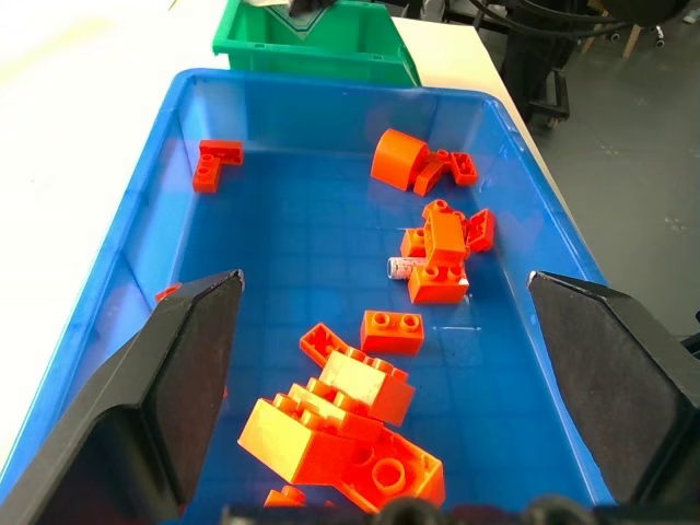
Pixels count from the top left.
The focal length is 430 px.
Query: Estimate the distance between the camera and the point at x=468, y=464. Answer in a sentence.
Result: It's 8.0 inches away.
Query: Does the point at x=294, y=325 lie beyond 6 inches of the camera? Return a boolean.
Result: True
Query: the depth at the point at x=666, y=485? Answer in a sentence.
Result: The depth is 2.5 inches.
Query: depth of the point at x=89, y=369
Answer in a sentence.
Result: Its depth is about 6.4 inches.
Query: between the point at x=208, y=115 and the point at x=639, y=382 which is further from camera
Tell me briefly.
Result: The point at x=208, y=115, I'd say.
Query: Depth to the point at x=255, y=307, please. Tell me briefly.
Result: 9.7 inches, roughly.
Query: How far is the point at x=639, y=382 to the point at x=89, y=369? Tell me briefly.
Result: Estimated: 6.9 inches.
